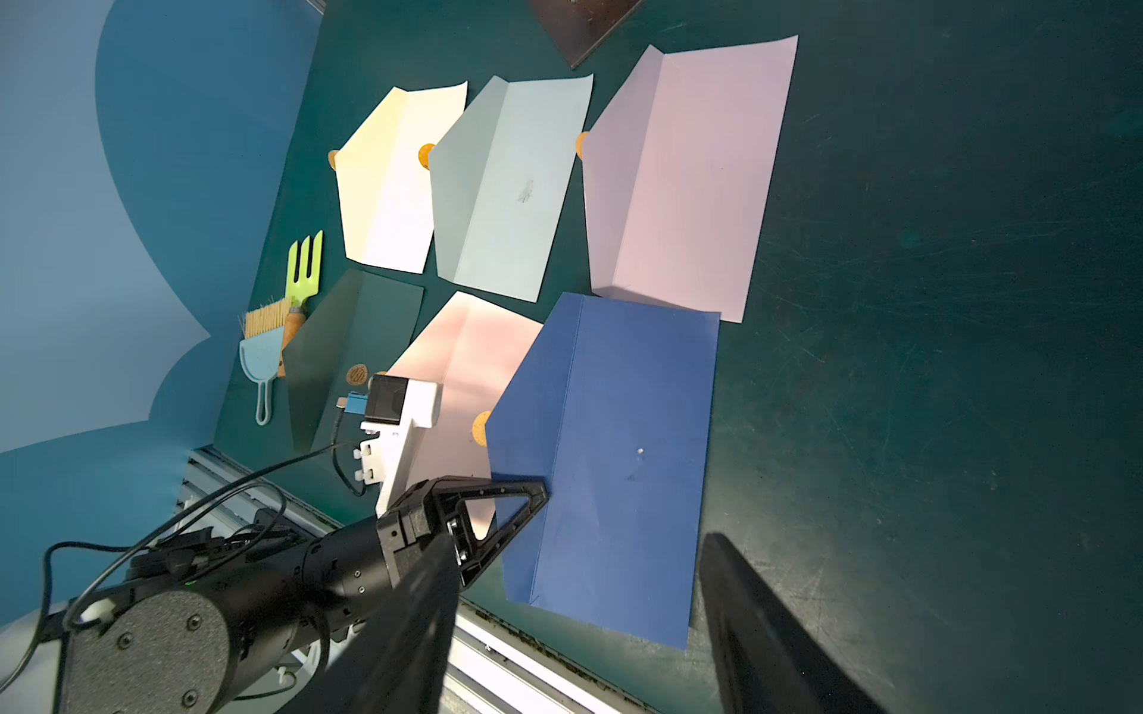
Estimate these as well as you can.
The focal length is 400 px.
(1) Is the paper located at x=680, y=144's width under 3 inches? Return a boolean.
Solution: false
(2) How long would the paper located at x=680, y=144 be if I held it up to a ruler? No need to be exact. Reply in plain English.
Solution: The true length of the paper located at x=680, y=144, not its pixel size, is 9 inches.
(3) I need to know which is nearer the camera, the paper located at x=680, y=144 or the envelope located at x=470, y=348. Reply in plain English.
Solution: Comparing the paper located at x=680, y=144 with the envelope located at x=470, y=348, the nearer to the camera is the paper.
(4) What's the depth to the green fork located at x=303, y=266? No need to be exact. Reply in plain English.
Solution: From where the picture was taken, the green fork located at x=303, y=266 is about 22 inches away.
